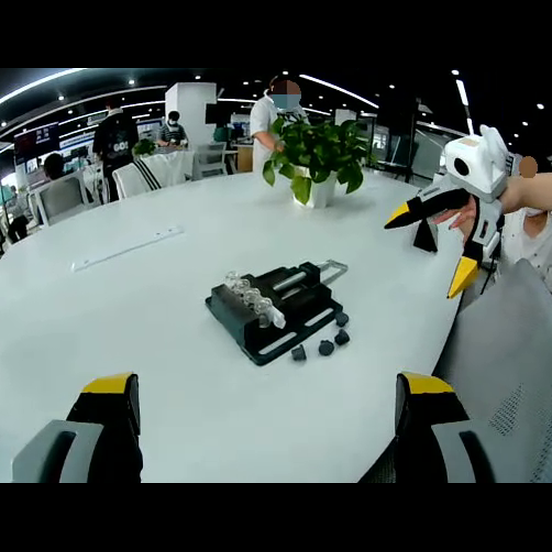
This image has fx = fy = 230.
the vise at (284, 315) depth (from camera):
28 cm
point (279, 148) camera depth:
69 cm
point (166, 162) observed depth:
98 cm
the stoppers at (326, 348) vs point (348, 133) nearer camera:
The stoppers at (326, 348)
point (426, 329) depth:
29 cm
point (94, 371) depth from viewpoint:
20 cm
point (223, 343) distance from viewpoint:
27 cm
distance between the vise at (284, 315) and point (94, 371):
26 cm
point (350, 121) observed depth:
57 cm
